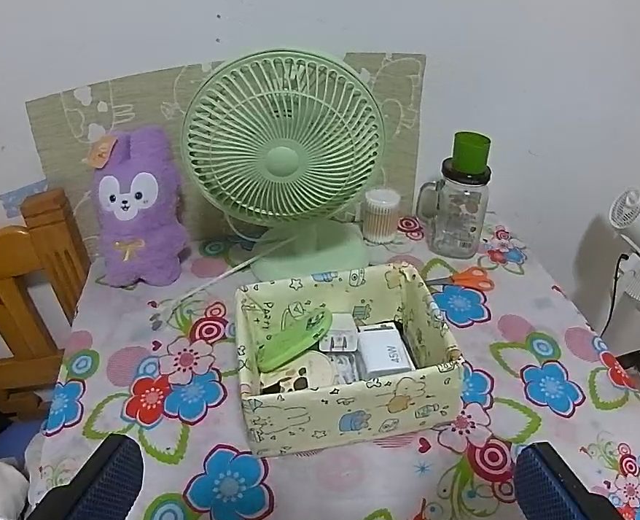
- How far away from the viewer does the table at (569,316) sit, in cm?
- The camera is 55.2 centimeters from the table at (569,316).
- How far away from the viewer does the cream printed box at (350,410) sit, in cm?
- The camera is 36.6 centimeters from the cream printed box at (350,410).
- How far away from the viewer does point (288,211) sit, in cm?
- The camera is 49.5 centimeters from point (288,211).
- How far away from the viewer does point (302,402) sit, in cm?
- The camera is 35.1 centimeters from point (302,402).
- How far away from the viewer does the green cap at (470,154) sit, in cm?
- The camera is 57.4 centimeters from the green cap at (470,154).
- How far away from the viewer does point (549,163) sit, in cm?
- The camera is 76.7 centimeters from point (549,163).
